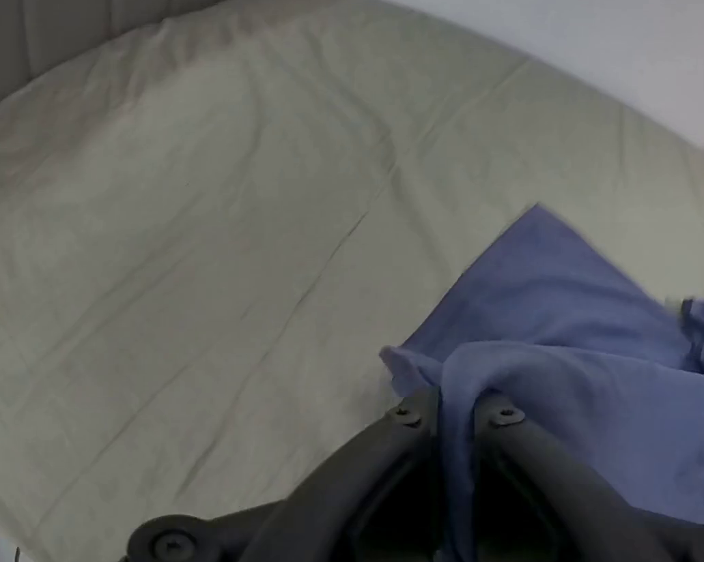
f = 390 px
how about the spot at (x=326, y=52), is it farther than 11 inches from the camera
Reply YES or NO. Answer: YES
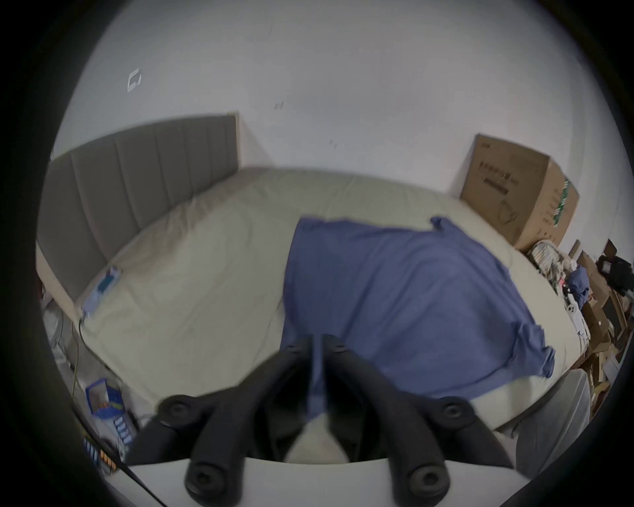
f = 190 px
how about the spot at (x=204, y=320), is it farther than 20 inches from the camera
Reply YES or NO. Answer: NO
